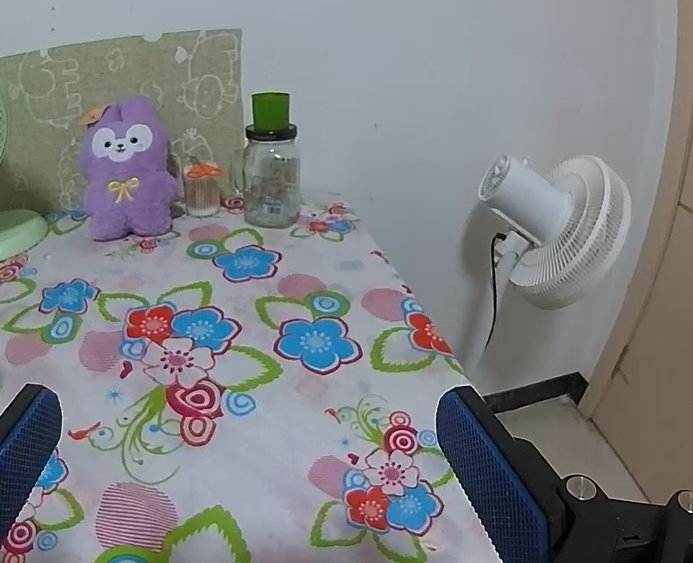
- Between the spot at x=380, y=471 and the spot at x=35, y=37, how much farther out is the latter?
A: 1 inch
B: 8 inches
C: 4 inches
D: 2 inches
- B: 8 inches
- Between the spot at x=255, y=33 and the spot at x=427, y=235, how much farther out is the latter?
A: 6 inches
B: 11 inches
- B: 11 inches
- Between the spot at x=452, y=441 and the spot at x=414, y=393, how much farther out is the latter?
A: 11 inches
B: 7 inches
- A: 11 inches
- I want to know how far the spot at x=255, y=33 is from the spot at x=380, y=471.
A: 35 inches
B: 25 inches
- B: 25 inches
- what's the real distance the spot at x=452, y=441 to the spot at x=414, y=393
A: 19 inches
B: 34 inches
C: 11 inches
- C: 11 inches
- What's the distance between the spot at x=35, y=37 and the spot at x=427, y=235?
A: 54 inches
B: 31 inches
C: 18 inches
- B: 31 inches
